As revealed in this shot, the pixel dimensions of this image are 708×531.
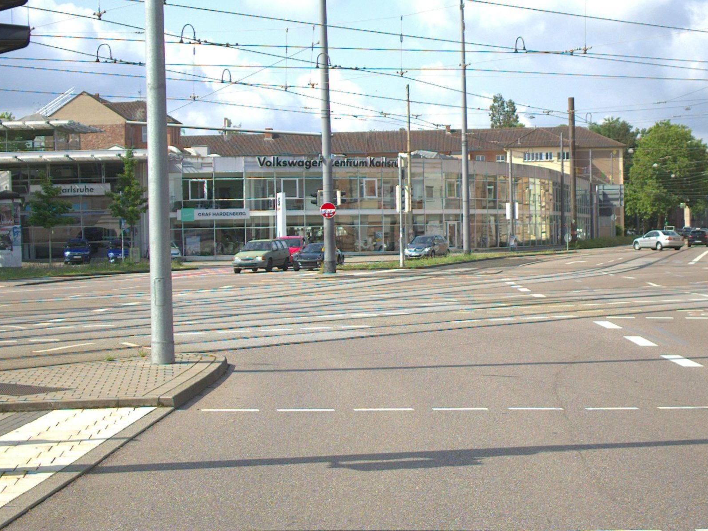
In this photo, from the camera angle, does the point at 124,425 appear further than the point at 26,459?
Yes

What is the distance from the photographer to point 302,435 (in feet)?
39.2

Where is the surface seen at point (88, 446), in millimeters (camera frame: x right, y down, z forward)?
(-1940, 1318, 11094)

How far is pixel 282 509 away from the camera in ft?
28.5

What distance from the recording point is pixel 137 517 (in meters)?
8.48

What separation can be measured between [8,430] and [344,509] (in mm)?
4539

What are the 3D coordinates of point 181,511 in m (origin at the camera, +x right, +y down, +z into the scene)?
(-0.99, 1.40, 8.67)

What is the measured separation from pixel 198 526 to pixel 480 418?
5.35 m

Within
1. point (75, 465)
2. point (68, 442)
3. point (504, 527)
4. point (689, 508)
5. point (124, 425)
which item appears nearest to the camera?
point (504, 527)

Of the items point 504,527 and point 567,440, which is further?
point 567,440

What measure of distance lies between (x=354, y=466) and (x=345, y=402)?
4.21 meters

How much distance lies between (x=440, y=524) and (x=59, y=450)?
370 cm

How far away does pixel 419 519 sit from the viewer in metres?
8.44

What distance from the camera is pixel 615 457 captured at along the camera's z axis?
426 inches

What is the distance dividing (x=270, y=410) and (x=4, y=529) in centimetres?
576

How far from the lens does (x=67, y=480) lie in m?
9.56

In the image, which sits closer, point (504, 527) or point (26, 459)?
point (504, 527)

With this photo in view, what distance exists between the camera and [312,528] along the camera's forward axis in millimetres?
8089

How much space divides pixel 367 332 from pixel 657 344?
4746 mm

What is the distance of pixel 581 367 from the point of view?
18341mm

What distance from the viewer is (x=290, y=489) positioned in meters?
9.40

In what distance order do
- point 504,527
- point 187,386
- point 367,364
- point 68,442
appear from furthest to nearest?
point 367,364, point 187,386, point 68,442, point 504,527

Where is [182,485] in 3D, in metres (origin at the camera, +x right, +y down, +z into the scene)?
(-1.07, 1.36, 9.44)
